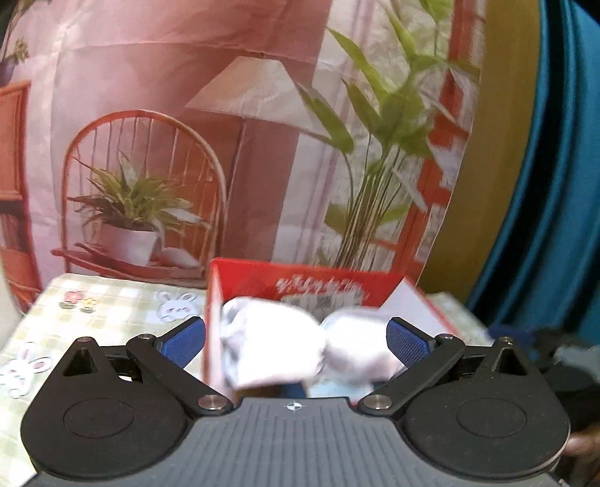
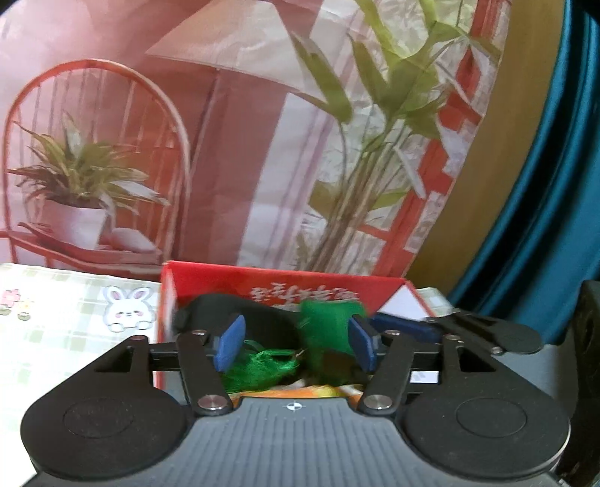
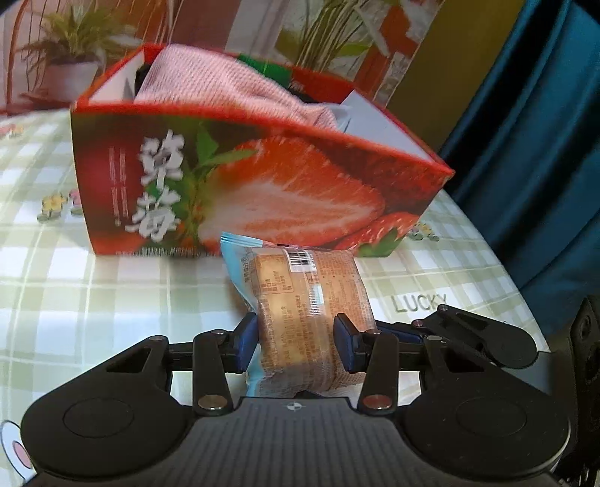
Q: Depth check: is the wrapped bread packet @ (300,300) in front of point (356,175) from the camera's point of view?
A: yes
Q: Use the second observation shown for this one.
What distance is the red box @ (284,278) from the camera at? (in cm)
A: Maybe 29.5cm.
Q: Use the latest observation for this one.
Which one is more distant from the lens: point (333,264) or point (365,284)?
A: It's point (365,284).
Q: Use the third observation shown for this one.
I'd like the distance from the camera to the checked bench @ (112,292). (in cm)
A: Roughly 17.6cm.
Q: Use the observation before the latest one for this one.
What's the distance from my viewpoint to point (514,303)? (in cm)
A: It's roughly 53.5cm from the lens.
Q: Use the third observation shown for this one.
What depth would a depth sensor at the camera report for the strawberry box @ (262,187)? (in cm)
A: It's roughly 18.7cm from the lens.
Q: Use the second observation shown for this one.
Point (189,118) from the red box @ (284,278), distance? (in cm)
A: It's about 27.5cm.
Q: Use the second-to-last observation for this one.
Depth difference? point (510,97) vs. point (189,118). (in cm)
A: 7.3cm.
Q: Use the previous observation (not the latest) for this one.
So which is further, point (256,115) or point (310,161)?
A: Point (310,161), I'd say.
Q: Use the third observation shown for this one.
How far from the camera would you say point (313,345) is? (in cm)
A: The depth is 14.5cm.
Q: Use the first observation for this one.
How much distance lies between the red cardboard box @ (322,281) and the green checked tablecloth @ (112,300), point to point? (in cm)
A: Somewhere around 35.7cm.
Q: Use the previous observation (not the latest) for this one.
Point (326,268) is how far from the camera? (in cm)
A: Roughly 56.8cm from the viewpoint.
